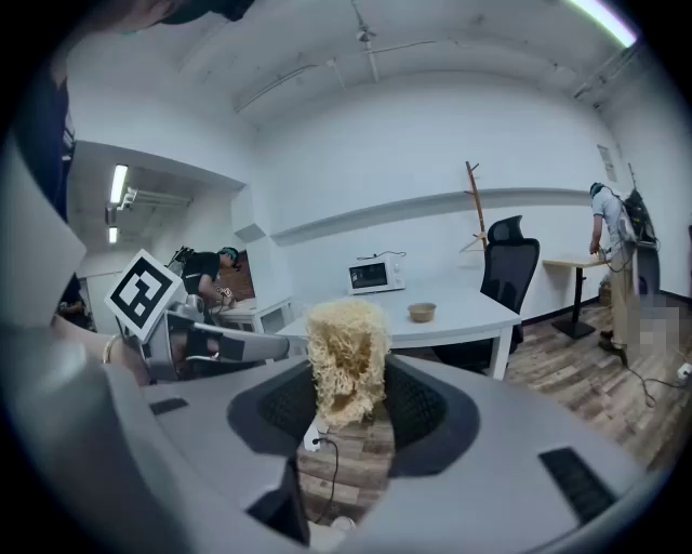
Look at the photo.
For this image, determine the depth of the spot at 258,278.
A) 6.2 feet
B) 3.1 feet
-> A
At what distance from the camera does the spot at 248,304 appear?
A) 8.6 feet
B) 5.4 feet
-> B
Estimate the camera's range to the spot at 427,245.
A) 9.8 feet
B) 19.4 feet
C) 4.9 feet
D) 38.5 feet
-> C
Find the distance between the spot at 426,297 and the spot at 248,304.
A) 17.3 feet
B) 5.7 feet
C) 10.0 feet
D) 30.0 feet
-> B
